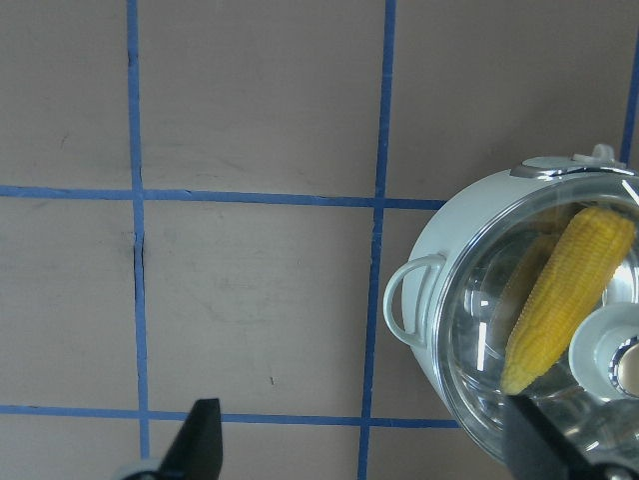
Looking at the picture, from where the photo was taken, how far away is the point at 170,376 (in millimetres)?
487

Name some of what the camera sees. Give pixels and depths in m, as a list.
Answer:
- pot (439, 250): 0.365 m

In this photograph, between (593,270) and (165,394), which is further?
(165,394)

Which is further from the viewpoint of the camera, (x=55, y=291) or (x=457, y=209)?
(x=55, y=291)

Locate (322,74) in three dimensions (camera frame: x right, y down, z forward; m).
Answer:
(-0.001, -0.156, 0.439)

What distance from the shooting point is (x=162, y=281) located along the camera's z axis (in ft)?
1.54

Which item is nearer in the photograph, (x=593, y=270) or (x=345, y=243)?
(x=593, y=270)

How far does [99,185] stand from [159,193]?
0.06 meters

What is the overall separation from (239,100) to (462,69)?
0.21 m

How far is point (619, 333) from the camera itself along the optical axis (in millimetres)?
299

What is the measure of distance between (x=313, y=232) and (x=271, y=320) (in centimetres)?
10.2

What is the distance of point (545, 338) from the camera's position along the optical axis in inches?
15.24

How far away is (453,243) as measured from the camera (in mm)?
348

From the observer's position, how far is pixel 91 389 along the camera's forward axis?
48.9 centimetres

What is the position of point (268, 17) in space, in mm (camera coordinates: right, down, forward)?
(-52, -206, 430)

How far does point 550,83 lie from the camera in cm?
44.1

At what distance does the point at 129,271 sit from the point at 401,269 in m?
0.28

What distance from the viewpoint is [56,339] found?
0.48 meters
